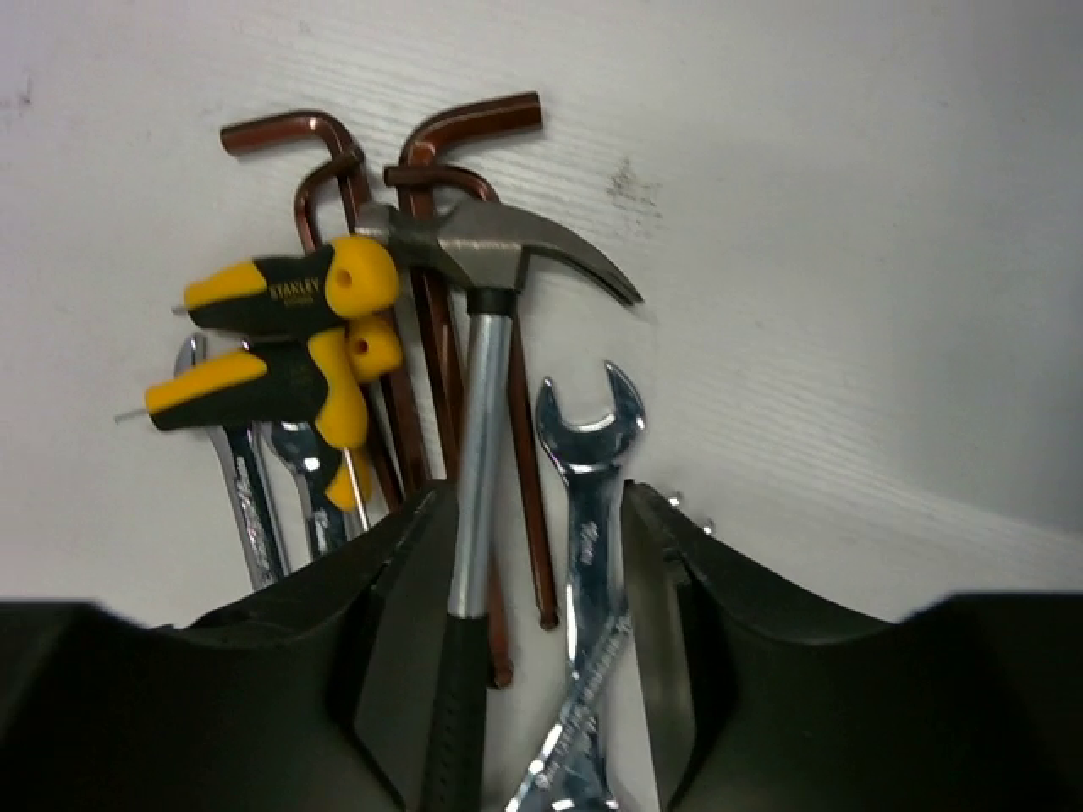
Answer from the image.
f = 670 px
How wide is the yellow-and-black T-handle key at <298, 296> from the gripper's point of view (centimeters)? Best guess: 2.1 cm.
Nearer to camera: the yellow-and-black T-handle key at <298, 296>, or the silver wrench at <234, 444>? The nearer one is the yellow-and-black T-handle key.
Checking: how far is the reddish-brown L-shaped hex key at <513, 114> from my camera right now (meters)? It's about 0.193 m away.
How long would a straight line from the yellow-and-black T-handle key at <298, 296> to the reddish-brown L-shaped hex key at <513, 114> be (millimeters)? The distance is about 81 mm.
